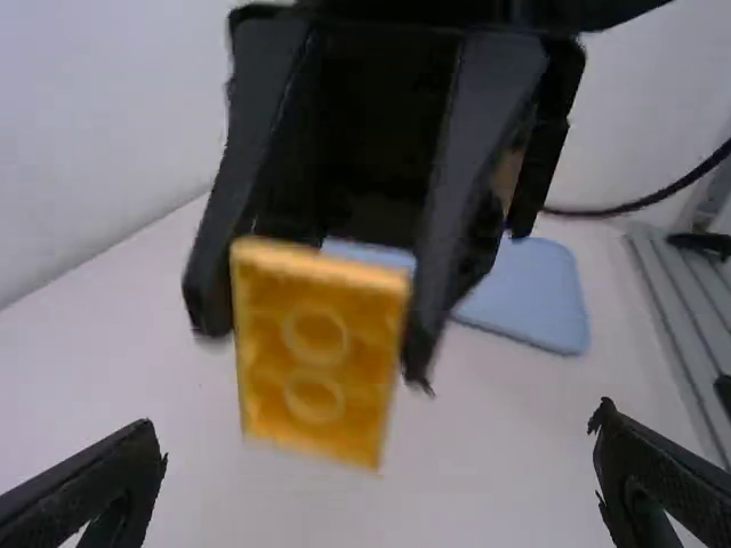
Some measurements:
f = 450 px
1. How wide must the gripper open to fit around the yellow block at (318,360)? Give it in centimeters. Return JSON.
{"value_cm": 2.9}
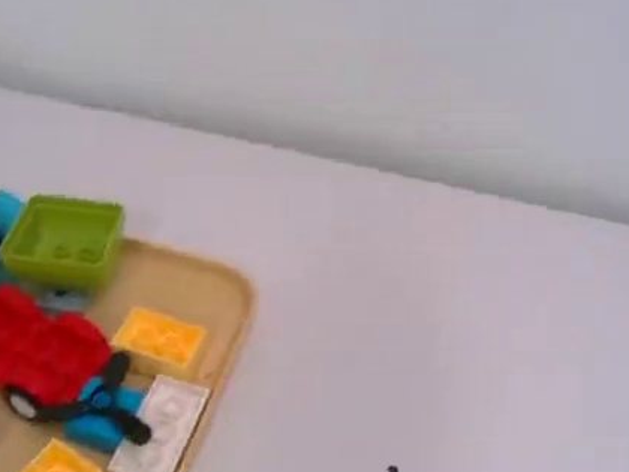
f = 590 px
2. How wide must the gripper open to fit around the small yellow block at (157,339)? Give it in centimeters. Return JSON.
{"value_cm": 4.9}
